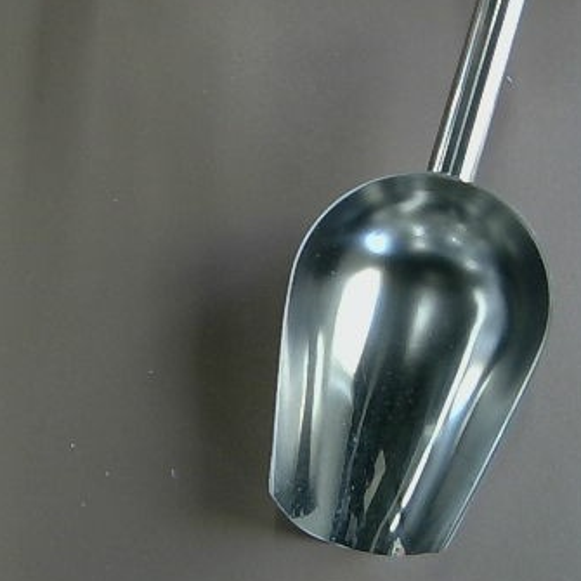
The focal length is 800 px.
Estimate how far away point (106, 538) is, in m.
0.323
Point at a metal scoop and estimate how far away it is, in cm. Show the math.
Pixel: (417, 311)
Edges: (314, 225), (545, 271)
Size in pixels = √((545 − 314)² + (271 − 225)²) = 236 px
Physical size ≈ 8.6 cm
Depth = focal length × physical size ÷ size in pixels = 800 × 8.6 ÷ 236 = 29.2 cm
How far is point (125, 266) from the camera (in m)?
0.347
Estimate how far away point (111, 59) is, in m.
0.369
